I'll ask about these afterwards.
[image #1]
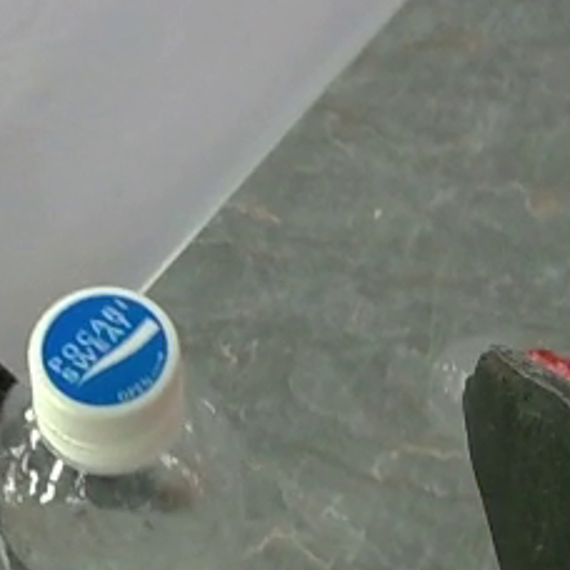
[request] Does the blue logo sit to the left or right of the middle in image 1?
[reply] Left.
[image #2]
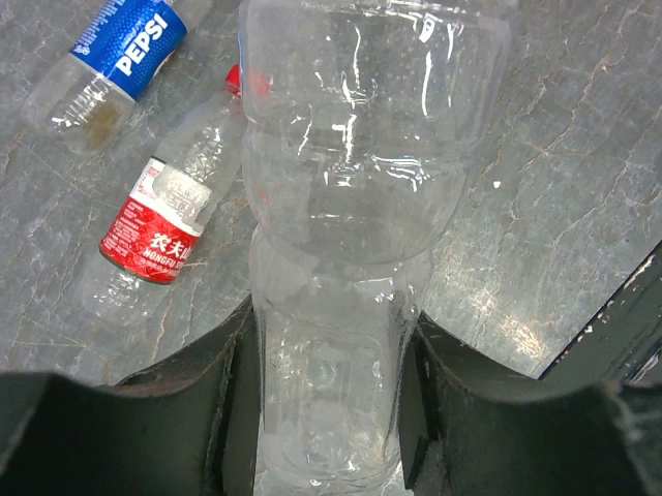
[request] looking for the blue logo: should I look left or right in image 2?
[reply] Left.
